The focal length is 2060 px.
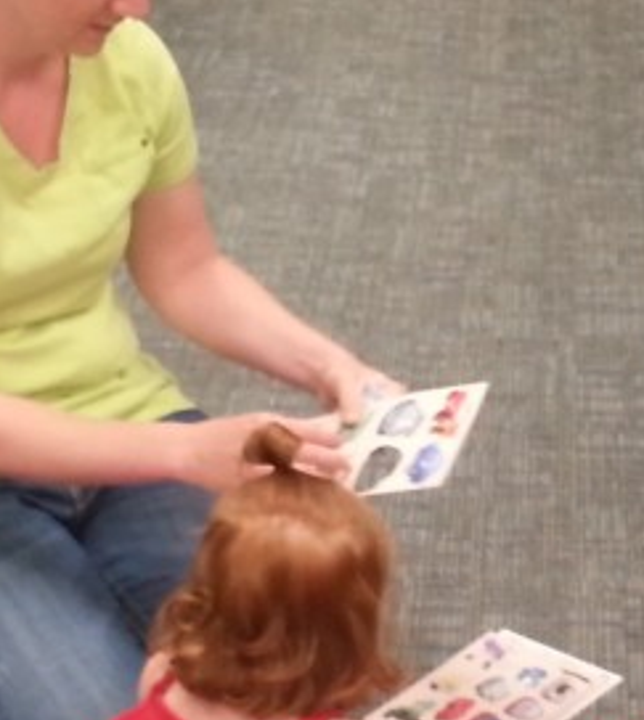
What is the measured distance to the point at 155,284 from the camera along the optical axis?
2.19 m

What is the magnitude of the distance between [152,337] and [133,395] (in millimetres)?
719

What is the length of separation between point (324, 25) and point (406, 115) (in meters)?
0.42

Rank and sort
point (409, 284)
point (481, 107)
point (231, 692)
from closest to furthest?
1. point (231, 692)
2. point (409, 284)
3. point (481, 107)

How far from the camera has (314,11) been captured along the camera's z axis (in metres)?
3.82

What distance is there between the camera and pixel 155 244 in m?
2.17

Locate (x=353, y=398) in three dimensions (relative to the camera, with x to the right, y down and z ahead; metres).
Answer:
(0.03, 0.04, 2.02)

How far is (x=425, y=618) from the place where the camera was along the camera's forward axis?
225 cm

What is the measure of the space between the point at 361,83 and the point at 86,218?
5.29 feet

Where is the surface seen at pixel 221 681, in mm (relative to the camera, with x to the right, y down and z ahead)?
(-76, 241, 1534)

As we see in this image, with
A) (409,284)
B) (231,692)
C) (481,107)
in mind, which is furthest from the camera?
(481,107)

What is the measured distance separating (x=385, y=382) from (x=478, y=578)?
347 millimetres

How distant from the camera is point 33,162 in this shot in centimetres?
196

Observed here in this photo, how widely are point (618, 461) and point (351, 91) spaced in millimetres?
1203

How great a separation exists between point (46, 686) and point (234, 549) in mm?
457

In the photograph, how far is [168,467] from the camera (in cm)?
184

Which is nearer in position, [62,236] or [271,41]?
[62,236]

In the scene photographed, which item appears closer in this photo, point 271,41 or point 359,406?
point 359,406

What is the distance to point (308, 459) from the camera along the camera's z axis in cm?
172

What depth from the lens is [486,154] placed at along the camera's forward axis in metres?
3.29

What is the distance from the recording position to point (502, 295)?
289 centimetres

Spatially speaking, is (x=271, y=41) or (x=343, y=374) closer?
(x=343, y=374)

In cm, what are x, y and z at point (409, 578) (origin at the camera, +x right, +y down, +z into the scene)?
(10, 25, 232)
